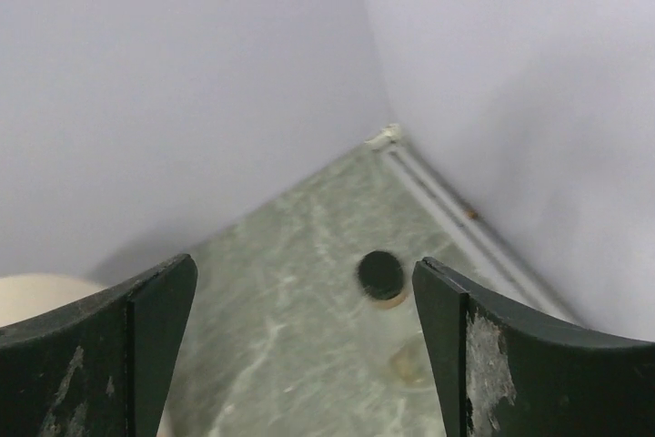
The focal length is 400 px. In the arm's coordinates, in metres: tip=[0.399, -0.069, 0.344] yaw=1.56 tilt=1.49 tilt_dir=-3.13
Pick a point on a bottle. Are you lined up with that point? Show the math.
Bottle: at (377, 279)
Going straight down, the gripper lands at: (420, 411)
Offset right in the image: about 0.014 m, after correcting for the viewing angle (in raw pixels, the point is left of the landing spot)
Offset up in the image: about 0.029 m
Image right, in the arm's axes = (cos(yaw), sin(yaw)) = (cos(1.56), sin(1.56)) = (0.011, 1.000)
Image up, in the arm's axes = (-sin(yaw), cos(yaw)) = (-1.000, 0.011)
Move = offset right * image right + offset up * image up = 0.014 * (0.011, 1.000) + 0.029 * (-1.000, 0.011) = (-0.029, 0.014) m
Target = tip + move = (0.399, -0.069) + (-0.029, 0.014) = (0.370, -0.055) m
Length of the move = sqrt((-0.029)^2 + 0.014^2) = 0.032 m
Lined up (within 0.02 m)? 0.032 >= 0.02, so no
